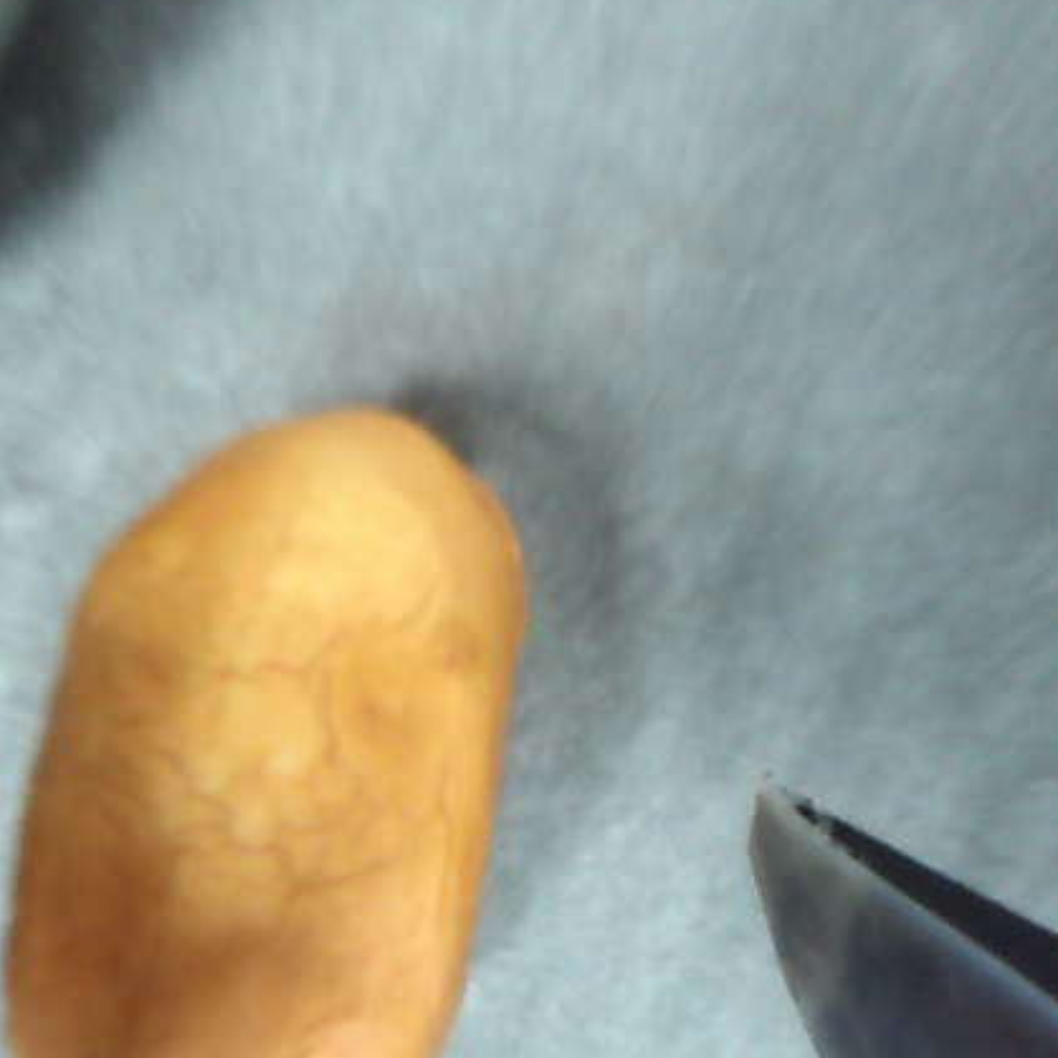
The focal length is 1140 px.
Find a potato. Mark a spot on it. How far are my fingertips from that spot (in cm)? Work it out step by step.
Where the fingertips would meet: pixel (381, 808), depth ≈ 13.4 cm
Potato: pixel (272, 796), depth ≈ 11.5 cm
Ahead = object depth − fingertip depth = 11.5 − 13.4 = -1.9 cm
Right of the fingertips ≈ -1.1 cm
Down from the fingertips ≈ -0.5 cm
Straight-line distance = √(ahead² + right² + down²) = √((-1.9)² + (-1.1)² + (-0.5)²) = 2.3 cm
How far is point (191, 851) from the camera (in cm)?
11.5
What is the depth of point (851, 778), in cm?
16.1
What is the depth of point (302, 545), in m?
0.120
